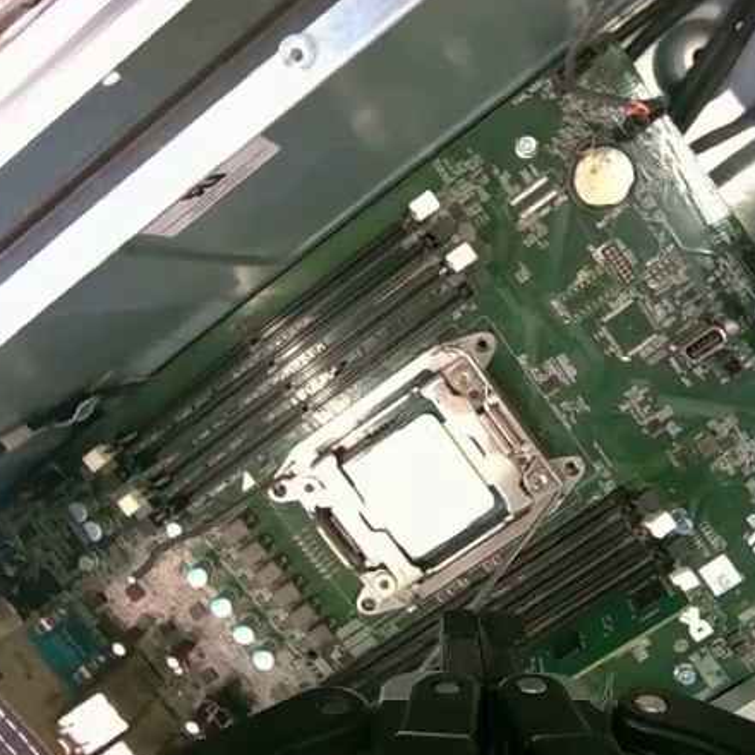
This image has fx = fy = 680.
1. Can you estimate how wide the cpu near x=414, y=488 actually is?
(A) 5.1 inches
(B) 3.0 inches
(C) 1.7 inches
(C) 1.7 inches
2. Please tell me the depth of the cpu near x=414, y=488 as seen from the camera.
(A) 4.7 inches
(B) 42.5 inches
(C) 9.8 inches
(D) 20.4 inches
(C) 9.8 inches
